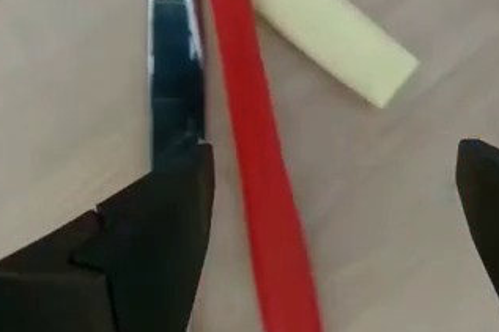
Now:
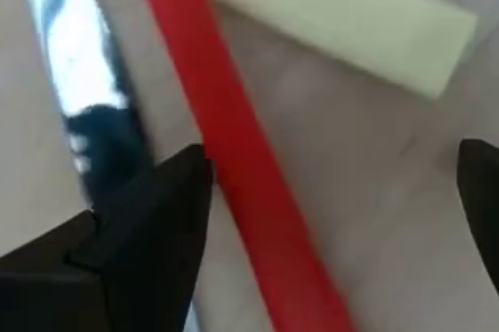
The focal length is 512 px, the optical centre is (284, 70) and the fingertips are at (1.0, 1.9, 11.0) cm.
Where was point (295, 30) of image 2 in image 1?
[302, 44]
